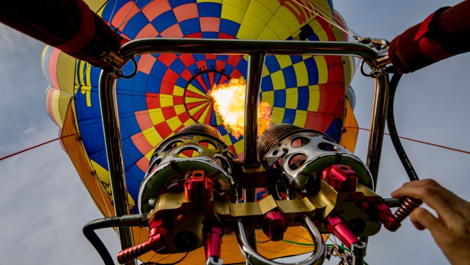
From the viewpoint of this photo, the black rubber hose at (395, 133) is 0.768 m away.
